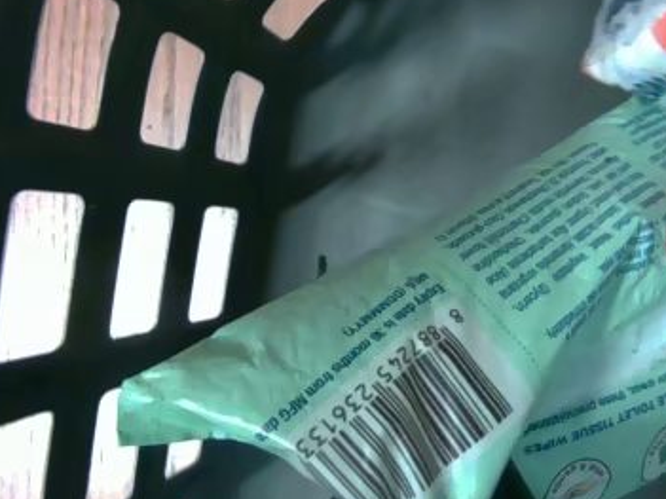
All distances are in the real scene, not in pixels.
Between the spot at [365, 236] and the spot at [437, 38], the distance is 5 cm.
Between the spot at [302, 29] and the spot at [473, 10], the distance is 4 cm.
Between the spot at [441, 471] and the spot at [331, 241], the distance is 10 cm.
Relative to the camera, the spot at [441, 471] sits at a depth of 7 cm.
